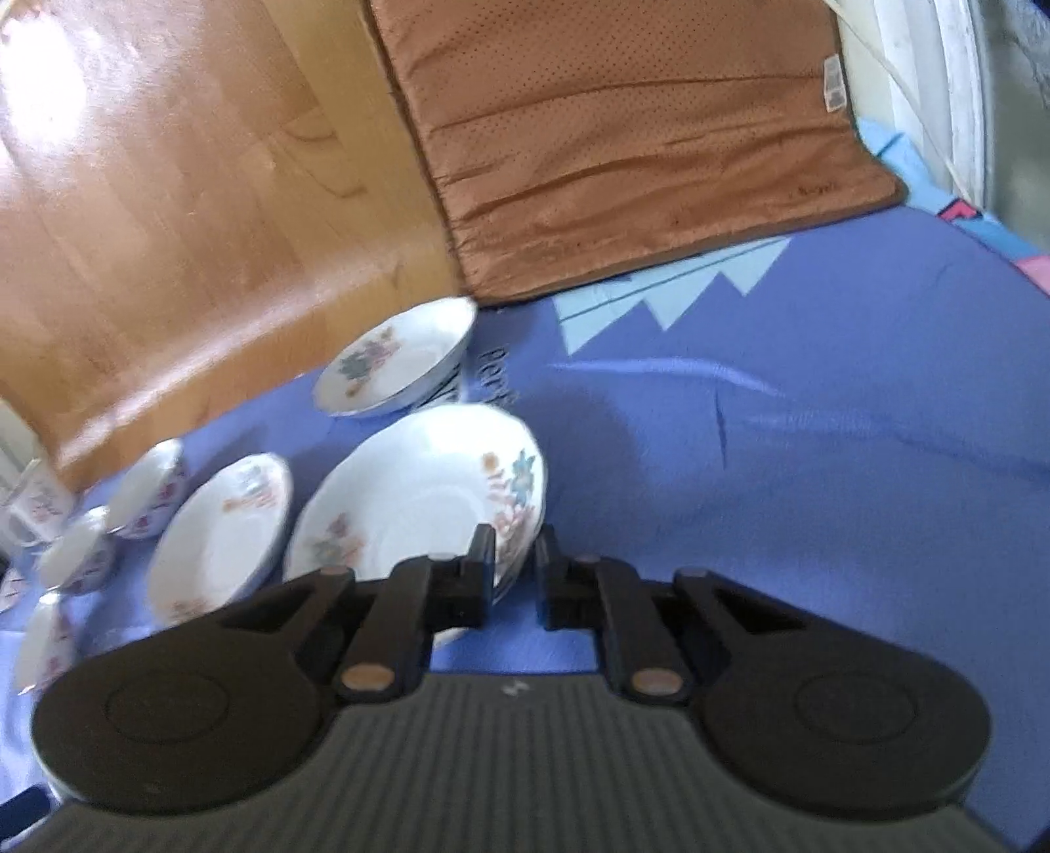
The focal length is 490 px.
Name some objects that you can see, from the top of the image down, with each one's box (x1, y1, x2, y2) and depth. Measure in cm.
- brown quilted mat: [371, 0, 904, 303]; 32.2 cm
- white floral bowl: [108, 438, 187, 539]; 30.8 cm

